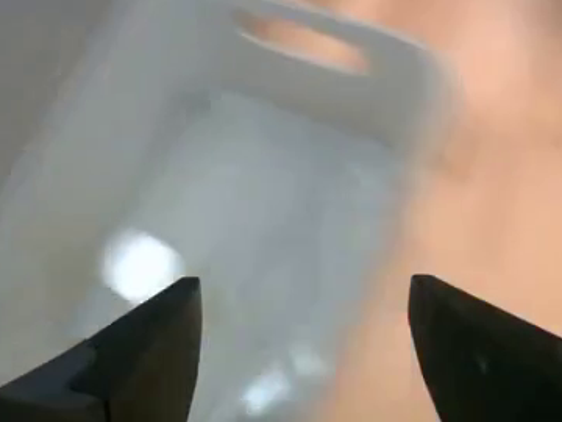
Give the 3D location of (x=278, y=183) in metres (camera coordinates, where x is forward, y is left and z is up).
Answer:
(0.266, 0.001, 0.014)

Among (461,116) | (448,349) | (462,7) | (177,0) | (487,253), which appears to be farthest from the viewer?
(462,7)

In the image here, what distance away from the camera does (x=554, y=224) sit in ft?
0.812

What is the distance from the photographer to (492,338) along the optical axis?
0.075 m

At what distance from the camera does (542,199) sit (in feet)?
0.828

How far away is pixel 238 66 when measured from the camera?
0.857 feet

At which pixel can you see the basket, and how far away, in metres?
(277,113), 0.280 metres

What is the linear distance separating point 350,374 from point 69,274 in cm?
14.3

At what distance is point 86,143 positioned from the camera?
222 millimetres

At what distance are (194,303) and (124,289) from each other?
17.3 cm

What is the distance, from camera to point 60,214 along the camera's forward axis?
0.731 feet

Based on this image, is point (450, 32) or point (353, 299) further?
point (450, 32)

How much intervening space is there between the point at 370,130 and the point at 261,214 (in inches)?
2.78

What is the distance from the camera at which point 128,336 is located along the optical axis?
0.075m

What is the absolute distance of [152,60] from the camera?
241 mm

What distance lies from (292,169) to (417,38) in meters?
0.109

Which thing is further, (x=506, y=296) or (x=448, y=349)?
(x=506, y=296)

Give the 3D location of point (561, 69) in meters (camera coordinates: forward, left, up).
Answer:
(0.276, -0.151, 0.076)
